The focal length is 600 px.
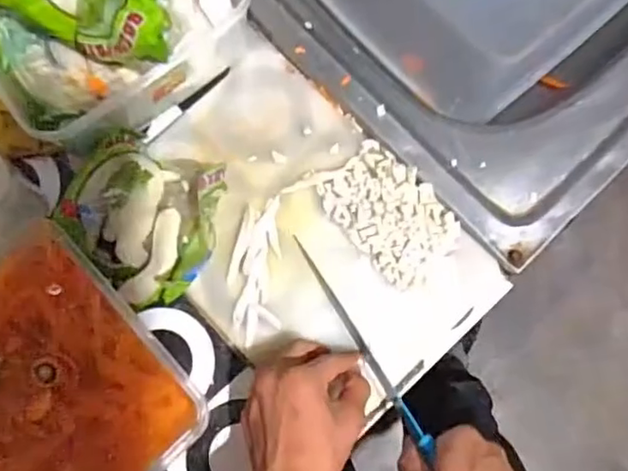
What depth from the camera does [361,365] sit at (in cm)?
47.0

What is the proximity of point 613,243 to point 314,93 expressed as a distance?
3.289ft

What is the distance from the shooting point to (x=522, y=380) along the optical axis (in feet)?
4.110

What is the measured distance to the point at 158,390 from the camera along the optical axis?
0.436 m

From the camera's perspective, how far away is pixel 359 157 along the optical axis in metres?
0.501

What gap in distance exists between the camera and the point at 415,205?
19.24 inches

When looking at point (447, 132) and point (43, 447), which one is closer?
point (43, 447)

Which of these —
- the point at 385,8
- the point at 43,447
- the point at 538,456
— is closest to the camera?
the point at 43,447

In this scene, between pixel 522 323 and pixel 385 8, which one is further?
pixel 522 323

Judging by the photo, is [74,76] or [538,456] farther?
[538,456]

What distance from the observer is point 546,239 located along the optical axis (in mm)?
483

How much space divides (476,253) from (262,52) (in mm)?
249

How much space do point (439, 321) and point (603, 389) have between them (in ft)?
3.185

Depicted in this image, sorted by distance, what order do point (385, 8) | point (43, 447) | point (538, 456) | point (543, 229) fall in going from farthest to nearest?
point (538, 456) > point (385, 8) > point (543, 229) > point (43, 447)

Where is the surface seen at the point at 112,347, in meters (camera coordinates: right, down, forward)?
(-0.149, 0.083, 0.444)

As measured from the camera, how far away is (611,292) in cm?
127.9

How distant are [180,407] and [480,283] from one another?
253 mm

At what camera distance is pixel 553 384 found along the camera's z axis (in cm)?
126.0

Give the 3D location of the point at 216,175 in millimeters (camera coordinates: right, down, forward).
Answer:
(-75, -46, 463)

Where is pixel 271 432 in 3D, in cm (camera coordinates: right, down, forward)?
(-2.8, 13.1, 40.0)

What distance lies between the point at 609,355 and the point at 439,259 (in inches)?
38.50

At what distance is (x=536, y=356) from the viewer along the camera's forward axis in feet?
4.145

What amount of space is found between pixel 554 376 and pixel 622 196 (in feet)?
1.326
